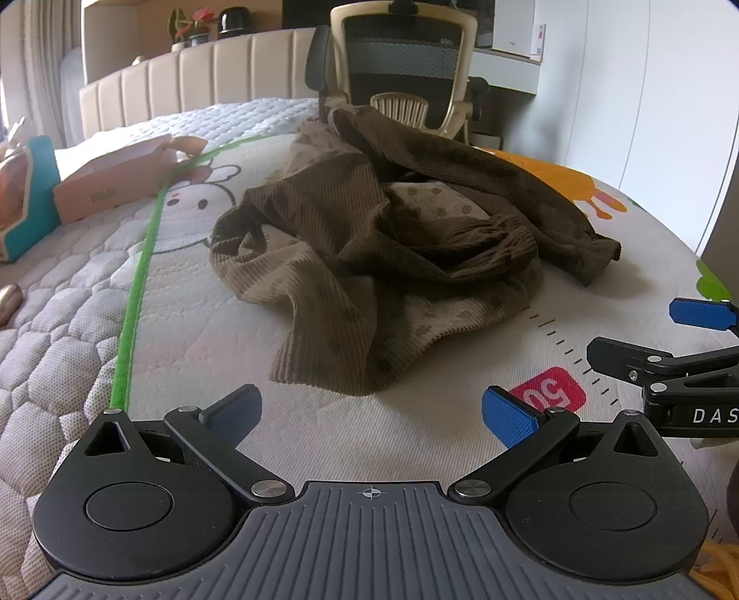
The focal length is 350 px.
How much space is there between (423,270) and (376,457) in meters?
0.122

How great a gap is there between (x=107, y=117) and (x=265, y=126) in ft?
4.598

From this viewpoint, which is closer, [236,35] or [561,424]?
[561,424]

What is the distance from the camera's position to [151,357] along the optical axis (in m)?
0.200

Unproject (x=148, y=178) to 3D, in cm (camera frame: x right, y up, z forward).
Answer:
(-33.4, 19.7, 42.6)

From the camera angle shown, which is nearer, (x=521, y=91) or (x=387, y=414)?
(x=387, y=414)

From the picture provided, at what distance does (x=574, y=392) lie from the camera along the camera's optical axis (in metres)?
0.187

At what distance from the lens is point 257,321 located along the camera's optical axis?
0.229 meters

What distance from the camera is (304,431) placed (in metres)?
0.170

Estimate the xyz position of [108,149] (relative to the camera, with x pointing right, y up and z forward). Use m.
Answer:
(-0.912, 0.555, 0.869)

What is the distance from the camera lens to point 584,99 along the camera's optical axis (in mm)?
905

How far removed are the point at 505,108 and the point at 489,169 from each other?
1.835 metres

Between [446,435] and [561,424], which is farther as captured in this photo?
[446,435]

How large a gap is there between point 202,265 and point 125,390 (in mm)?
133

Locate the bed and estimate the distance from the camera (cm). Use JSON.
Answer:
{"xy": [415, 416], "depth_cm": 17.9}

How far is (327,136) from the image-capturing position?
384mm

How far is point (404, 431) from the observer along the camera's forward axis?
0.565 feet

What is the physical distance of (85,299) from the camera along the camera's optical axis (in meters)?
0.244
